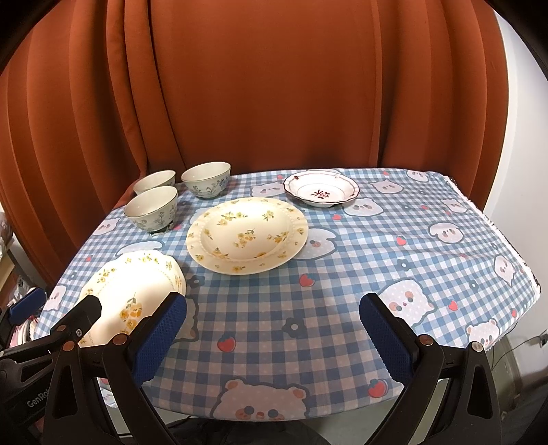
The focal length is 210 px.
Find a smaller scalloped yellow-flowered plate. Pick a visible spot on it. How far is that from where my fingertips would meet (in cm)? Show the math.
Where the fingertips would meet: pixel (274, 292), depth ≈ 12.9 cm
Smaller scalloped yellow-flowered plate: pixel (244, 235), depth ≈ 37.1 cm
Ahead = object depth − fingertip depth = 37.1 − 12.9 = 24.2 cm
Right of the fingertips ≈ -5.1 cm
Down from the fingertips ≈ -3.5 cm
Distance = √(ahead² + right² + down²) = √(24.2² + (-5.1)² + (-3.5)²) = 25.0 cm
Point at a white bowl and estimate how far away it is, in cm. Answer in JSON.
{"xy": [158, 200], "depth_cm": 42.2}
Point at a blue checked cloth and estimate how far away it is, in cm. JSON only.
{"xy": [278, 343], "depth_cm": 22.2}
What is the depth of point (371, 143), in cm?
53.7
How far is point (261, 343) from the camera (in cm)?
22.4
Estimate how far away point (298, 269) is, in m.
0.309
